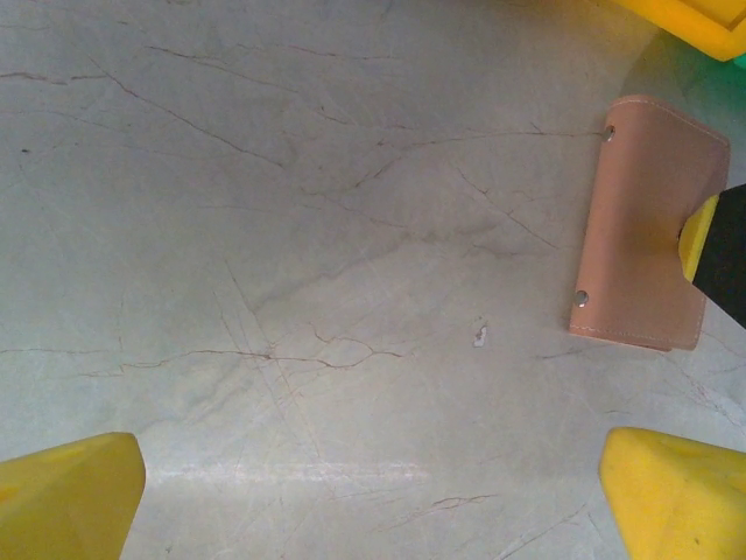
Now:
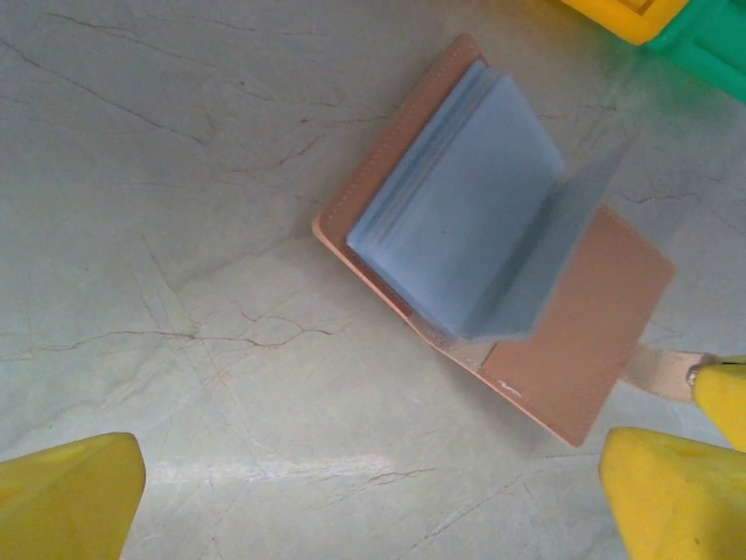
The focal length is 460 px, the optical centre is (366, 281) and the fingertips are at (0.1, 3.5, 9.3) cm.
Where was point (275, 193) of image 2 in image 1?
[351, 215]
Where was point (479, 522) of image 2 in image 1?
[542, 551]
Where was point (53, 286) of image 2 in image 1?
[142, 306]
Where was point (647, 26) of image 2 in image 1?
[735, 42]
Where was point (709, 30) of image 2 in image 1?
out of view
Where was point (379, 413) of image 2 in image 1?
[445, 437]
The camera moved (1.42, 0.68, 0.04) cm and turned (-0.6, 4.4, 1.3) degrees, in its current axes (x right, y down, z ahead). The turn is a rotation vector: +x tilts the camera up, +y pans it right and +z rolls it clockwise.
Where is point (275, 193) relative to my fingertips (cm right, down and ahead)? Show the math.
In image 1: (351, 215)
Lens distortion: small
Corrected for the turn = (351, 215) rotated by (0.6, -4.4, -1.3) degrees = (314, 210)
Disparity in x = 314 - 275 = 39 px
Pixels from centre = 314 - 366 = -52 px
Depth = (focal length * move right - pixels from centre * move ahead) / disparity = (460 * 1.42 - (-52) * 0.04) / 39 = (653.2 - (-2.08)) / 39 = 655.28 / 39 = 16.8 cm
Right of the camera = (x - centre x) * depth / focal length = (275 - 366) * 16.8 / 460 = -3.3 cm
Down from the camera = (y - centre y) * depth / focal length = (193 - 281) * 16.8 / 460 = -3.2 cm
Offset = (right, down, depth) - fingertips = (-3.3, -3.2, 16.8) - (0.1, 3.5, 9.3) = (-3.4, -6.7, 7.5) cm
Between the fingers? no
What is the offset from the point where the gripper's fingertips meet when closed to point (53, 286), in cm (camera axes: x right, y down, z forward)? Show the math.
In image 1: (142, 306)
Lens distortion: small
Corrected for the turn = (142, 306) rotated by (0.6, -4.4, -1.3) degrees = (97, 308)
Disparity in x = 97 - 53 = 44 px
Pixels from centre = 97 - 366 = -269 px
Depth = (focal length * move right - pixels from centre * move ahead) / disparity = (460 * 1.42 - (-269) * 0.04) / 44 = (653.2 - (-10.76)) / 44 = 663.96 / 44 = 15.1 cm
Right of the camera = (x - centre x) * depth / focal length = (53 - 366) * 15.1 / 460 = -10.3 cm
Down from the camera = (y - centre y) * depth / focal length = (286 - 281) * 15.1 / 460 = 0.2 cm
Offset = (right, down, depth) - fingertips = (-10.3, 0.2, 15.1) - (0.1, 3.5, 9.3) = (-10.4, -3.3, 5.8) cm
Between the fingers? no
